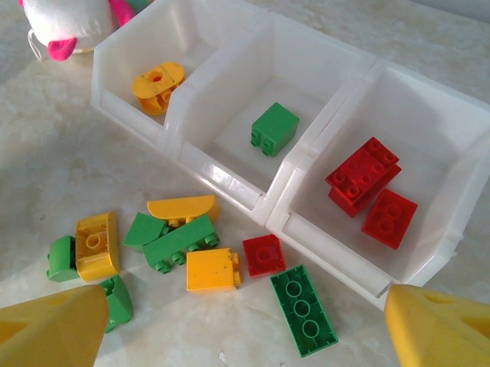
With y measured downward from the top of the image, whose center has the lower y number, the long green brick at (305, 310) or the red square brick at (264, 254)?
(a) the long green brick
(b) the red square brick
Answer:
b
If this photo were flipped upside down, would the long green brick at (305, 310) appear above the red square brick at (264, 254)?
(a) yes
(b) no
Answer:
a
